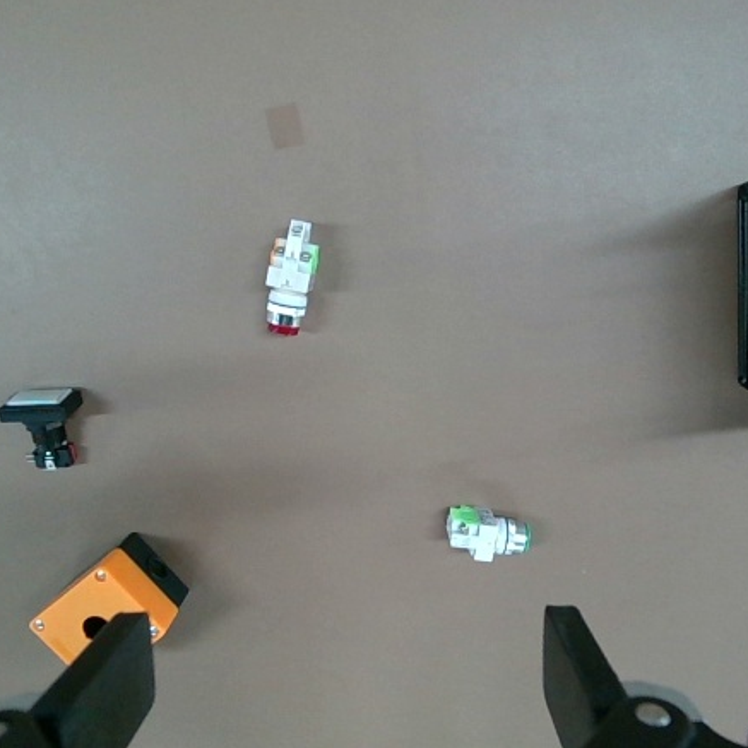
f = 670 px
Operator: Counting pixel rows from the top of the image, which of the red button at pixel (295, 276) or the green cap at pixel (485, 533) has the higher row index?
Robot: The green cap.
Operator: With a gradient filter shading the lower part of the frame, which of the red button at pixel (295, 276) or the orange block at pixel (108, 599) receives heavier shading?
Robot: The orange block.
Operator: Which way should I slide the crop box to centre the orange block at pixel (108, 599), left or right?
Robot: Left.
Operator: Interpolating halfway from the green cap at pixel (485, 533) toward the white cap at pixel (41, 423), is the new point to the right or left of where you started?
Robot: Left.
